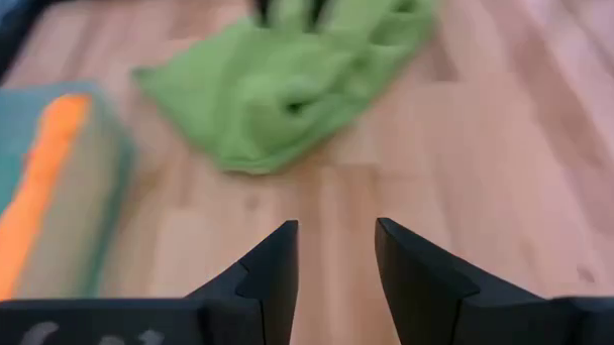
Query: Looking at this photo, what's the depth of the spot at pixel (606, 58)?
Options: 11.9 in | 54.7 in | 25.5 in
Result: 11.9 in
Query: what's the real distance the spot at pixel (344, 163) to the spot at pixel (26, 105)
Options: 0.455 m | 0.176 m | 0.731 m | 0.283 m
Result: 0.283 m
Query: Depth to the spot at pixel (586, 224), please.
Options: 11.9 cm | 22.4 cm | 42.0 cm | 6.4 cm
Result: 22.4 cm
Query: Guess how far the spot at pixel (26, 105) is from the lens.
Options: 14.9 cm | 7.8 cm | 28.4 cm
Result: 28.4 cm
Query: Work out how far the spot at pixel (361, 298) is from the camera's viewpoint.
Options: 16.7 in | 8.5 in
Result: 8.5 in
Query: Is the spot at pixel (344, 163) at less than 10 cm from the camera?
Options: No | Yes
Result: No
